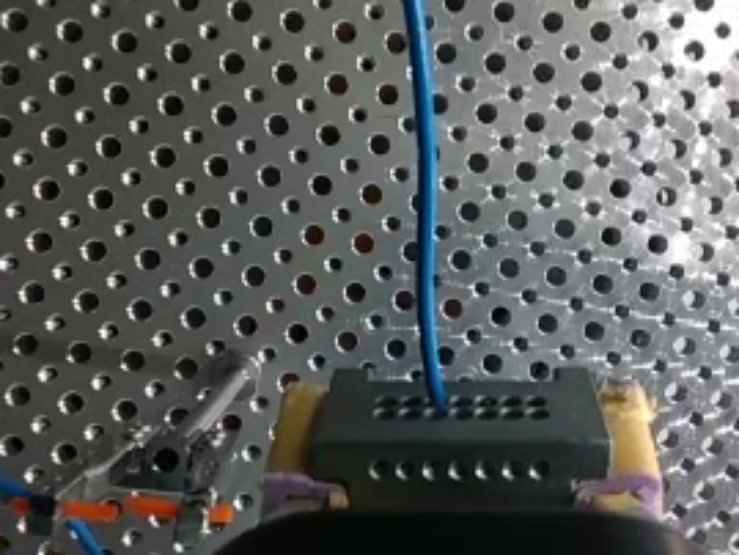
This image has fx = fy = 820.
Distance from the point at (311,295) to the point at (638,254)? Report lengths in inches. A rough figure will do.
5 inches
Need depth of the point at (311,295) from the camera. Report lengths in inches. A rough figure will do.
13 inches
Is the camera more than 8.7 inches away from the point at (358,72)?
Yes
